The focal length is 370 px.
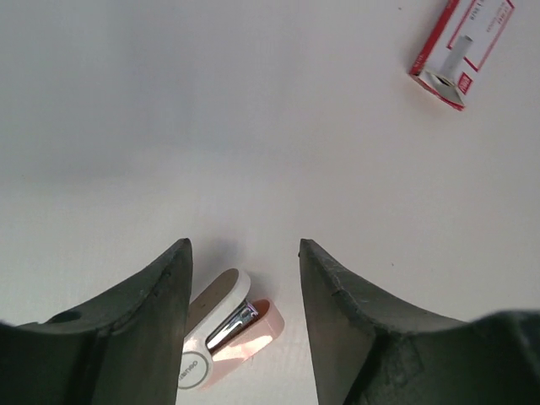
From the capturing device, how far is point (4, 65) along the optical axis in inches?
6.05

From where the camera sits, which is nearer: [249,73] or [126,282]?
[126,282]

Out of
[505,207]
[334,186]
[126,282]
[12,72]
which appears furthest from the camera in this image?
[505,207]

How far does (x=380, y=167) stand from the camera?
0.224 m

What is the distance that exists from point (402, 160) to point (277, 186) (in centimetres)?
8.2

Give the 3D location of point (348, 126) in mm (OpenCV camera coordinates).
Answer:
(45, -43, 212)

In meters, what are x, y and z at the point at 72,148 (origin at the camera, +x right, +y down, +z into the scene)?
(-0.094, -0.026, 0.168)

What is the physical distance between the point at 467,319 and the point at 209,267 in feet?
0.641

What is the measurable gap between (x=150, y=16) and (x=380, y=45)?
12.6cm

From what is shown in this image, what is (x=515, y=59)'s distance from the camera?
242 mm

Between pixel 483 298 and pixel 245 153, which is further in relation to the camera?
pixel 483 298

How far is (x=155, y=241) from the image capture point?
188 millimetres

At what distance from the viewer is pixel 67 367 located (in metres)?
0.049

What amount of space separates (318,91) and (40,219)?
15.7cm

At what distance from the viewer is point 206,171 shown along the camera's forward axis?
19.0cm

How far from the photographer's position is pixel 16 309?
0.171 m

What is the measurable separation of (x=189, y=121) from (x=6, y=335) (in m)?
0.156

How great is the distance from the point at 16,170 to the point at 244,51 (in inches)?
4.87

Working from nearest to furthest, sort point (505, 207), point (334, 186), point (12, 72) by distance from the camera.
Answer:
point (12, 72) → point (334, 186) → point (505, 207)

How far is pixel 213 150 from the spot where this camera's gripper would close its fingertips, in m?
0.064

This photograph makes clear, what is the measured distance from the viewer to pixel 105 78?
16.8cm

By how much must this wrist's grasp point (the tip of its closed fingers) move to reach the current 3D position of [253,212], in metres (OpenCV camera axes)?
(0.001, -0.013, 0.053)

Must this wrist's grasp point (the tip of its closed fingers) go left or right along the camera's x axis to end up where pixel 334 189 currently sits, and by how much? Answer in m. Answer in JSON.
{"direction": "right", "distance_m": 0.048}

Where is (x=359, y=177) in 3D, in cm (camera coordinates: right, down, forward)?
(5.3, -1.5, 22.0)

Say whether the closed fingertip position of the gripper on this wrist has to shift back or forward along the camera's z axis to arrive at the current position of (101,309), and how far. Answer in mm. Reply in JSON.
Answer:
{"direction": "back", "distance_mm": 72}

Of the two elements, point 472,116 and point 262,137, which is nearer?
point 262,137

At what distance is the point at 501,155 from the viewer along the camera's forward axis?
0.253 meters
